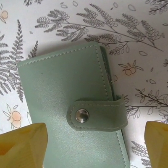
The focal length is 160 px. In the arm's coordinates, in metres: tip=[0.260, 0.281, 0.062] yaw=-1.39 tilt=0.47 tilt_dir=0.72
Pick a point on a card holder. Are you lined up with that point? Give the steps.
Card holder: at (68, 92)
Going straight down, the gripper lands at: (103, 117)
Offset right in the image ≈ -0.027 m
Offset up in the image ≈ 0.015 m
Image right, in the arm's axes = (cos(yaw), sin(yaw)) = (cos(-1.39), sin(-1.39)) = (0.180, -0.984)
Image up, in the arm's axes = (-sin(yaw), cos(yaw)) = (0.984, 0.180)
Move = offset right * image right + offset up * image up = -0.027 * (0.180, -0.984) + 0.015 * (0.984, 0.180) = (0.010, 0.029) m
Goal = tip + move = (0.260, 0.281) + (0.010, 0.029) = (0.270, 0.310) m
Distance to move = sqrt(0.010^2 + 0.029^2) = 0.031 m
Lined up (within 0.02 m)? 0.031 >= 0.02, so no
